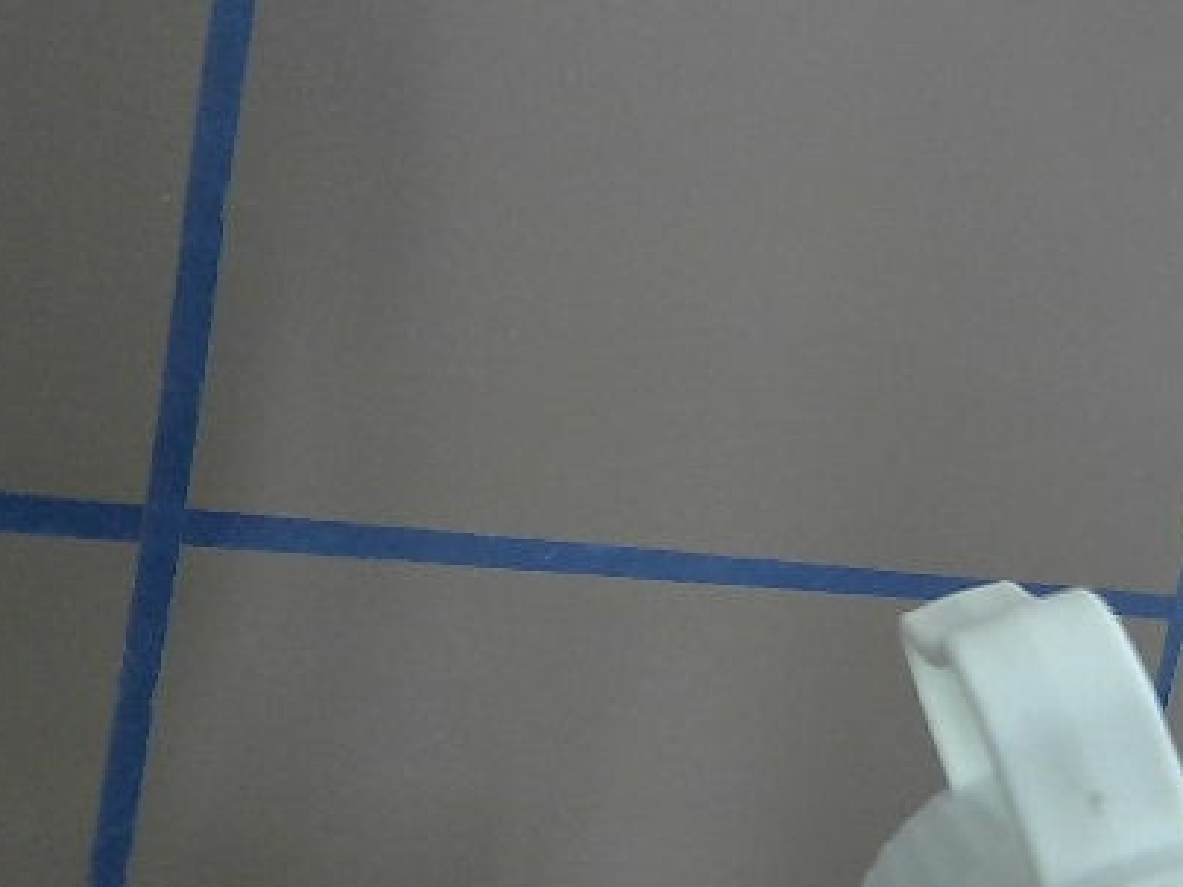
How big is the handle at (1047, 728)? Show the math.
True size ≈ 4.0 cm
Endpoints: (994, 586), (1100, 868)
Apparent size = √((1100 − 994)² + (868 − 586)²) = 301 px
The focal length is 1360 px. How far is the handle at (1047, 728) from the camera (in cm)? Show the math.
Depth = focal length × true size ÷ apparent size = 1360 × 4.0 ÷ 301 = 18.1 cm
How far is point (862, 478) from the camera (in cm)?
47.0
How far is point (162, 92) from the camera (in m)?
0.34
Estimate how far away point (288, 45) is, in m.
0.35
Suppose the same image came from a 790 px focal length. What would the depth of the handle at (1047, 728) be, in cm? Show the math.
Depth = focal length × true size ÷ apparent size = 790 × 4.0 ÷ 301 = 10.5 cm
